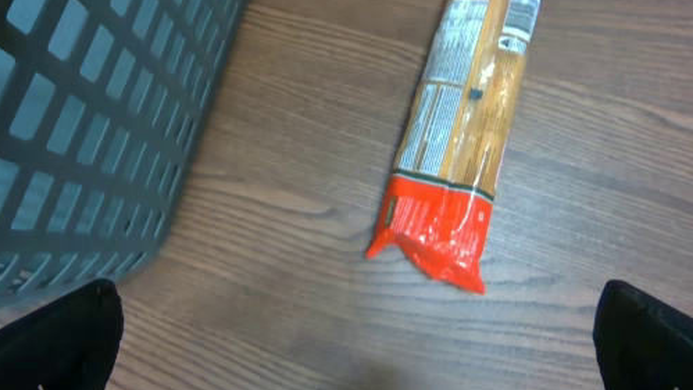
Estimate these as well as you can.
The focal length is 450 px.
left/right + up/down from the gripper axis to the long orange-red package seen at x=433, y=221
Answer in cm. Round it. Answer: 6 cm right, 12 cm down
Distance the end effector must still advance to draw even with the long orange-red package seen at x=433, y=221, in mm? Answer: approx. 198 mm
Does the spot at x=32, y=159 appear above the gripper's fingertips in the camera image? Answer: yes
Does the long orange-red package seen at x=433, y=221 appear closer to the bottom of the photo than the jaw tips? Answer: no
